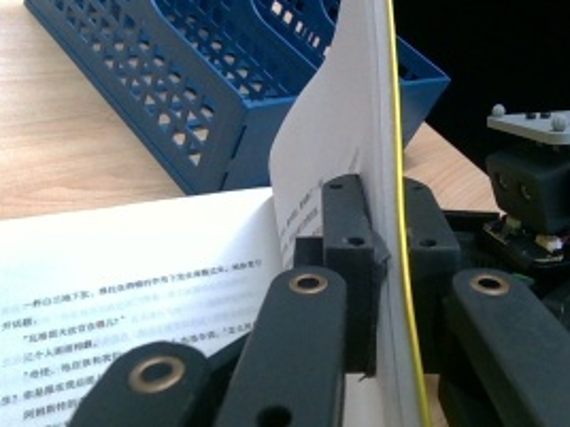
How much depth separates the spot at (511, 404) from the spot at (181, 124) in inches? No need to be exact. 10
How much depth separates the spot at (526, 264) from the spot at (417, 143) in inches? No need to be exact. 13
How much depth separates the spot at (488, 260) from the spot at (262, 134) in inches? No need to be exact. 3
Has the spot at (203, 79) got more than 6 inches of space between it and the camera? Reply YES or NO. YES
